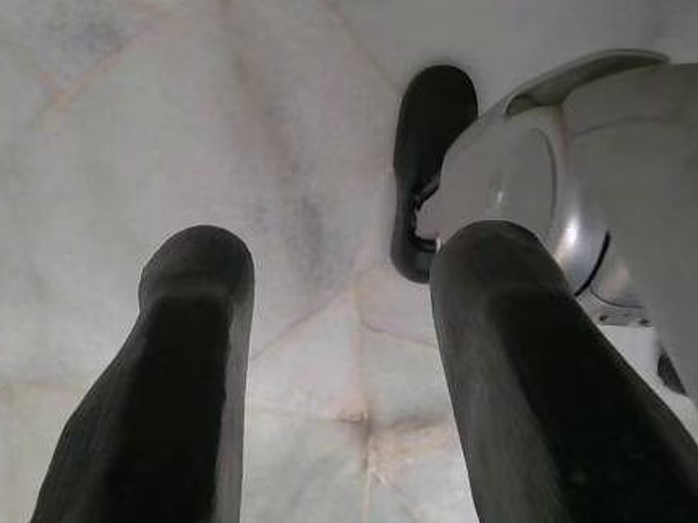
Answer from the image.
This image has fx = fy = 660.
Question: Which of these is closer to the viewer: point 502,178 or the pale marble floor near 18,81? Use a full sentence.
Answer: Between point 502,178 and the pale marble floor near 18,81, the one more in the foreground is point 502,178.

